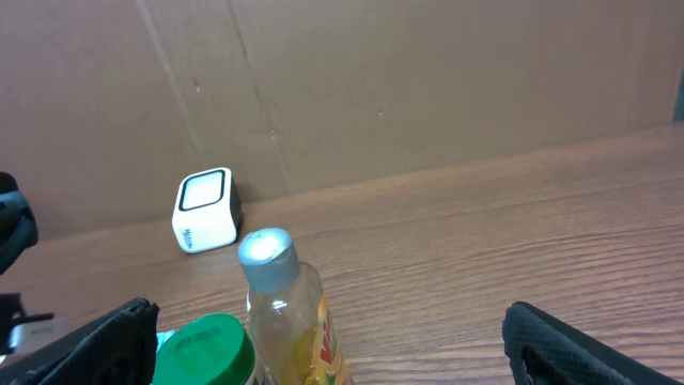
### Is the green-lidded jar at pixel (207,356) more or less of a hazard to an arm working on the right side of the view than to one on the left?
less

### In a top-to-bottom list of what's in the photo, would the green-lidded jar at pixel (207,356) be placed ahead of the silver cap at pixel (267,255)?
no

